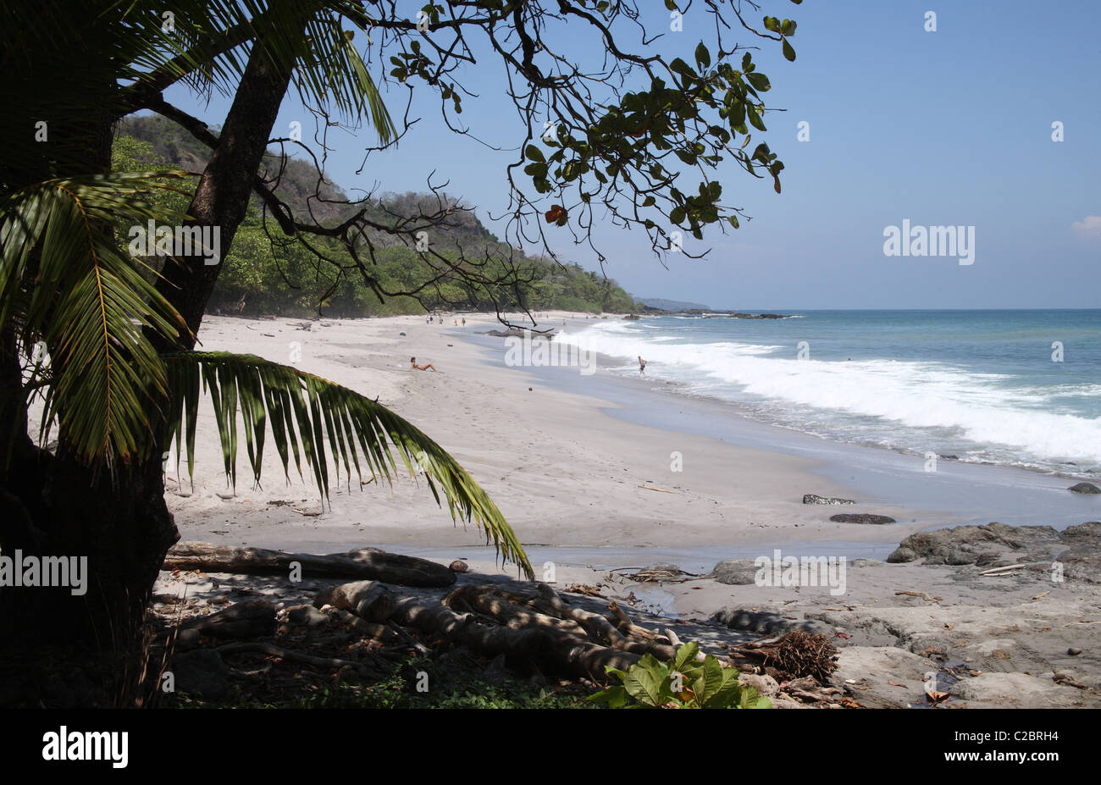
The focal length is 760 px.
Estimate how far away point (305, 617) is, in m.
4.59
